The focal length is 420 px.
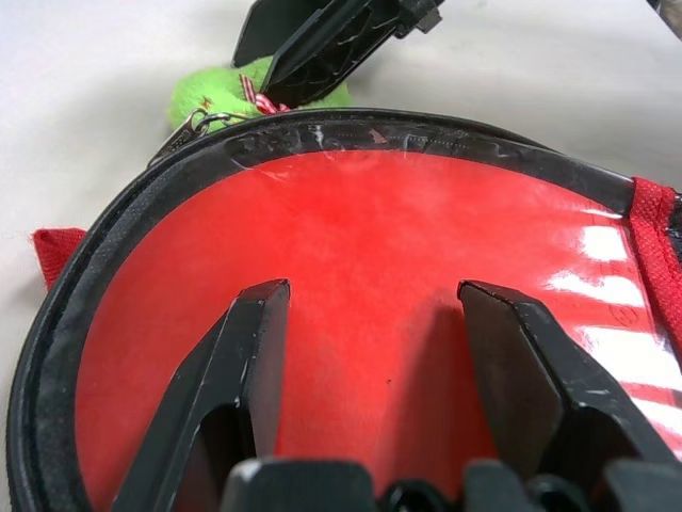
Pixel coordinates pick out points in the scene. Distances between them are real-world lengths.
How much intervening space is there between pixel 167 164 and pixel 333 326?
76 mm

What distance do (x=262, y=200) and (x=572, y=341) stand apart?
0.324 ft

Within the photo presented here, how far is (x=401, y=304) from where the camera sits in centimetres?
11.5

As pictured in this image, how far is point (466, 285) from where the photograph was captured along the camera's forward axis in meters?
0.111

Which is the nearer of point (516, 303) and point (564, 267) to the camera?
point (516, 303)

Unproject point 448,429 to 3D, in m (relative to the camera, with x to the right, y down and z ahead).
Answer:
(0.024, 0.039, 0.095)

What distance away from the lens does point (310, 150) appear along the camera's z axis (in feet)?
0.486

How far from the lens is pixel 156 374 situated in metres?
0.096

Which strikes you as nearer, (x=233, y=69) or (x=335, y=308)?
(x=335, y=308)

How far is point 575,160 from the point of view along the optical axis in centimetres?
14.2

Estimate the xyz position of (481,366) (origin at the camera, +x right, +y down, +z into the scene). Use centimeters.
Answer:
(3.1, 2.4, 9.4)

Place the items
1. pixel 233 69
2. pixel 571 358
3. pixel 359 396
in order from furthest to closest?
pixel 233 69
pixel 359 396
pixel 571 358

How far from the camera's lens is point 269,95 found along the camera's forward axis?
0.174 m

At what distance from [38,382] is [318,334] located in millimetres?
61

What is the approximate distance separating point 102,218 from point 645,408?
0.484ft

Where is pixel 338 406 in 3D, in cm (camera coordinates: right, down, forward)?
(-0.1, 3.4, 9.6)

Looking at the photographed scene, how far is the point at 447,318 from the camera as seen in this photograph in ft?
0.369

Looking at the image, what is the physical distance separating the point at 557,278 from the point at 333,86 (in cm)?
11.7

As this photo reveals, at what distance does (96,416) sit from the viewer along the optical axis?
0.287 feet

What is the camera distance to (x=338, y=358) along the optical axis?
0.104 metres

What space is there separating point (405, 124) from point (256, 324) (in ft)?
0.342

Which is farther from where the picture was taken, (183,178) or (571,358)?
(183,178)

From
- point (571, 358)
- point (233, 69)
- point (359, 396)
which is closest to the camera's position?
point (571, 358)
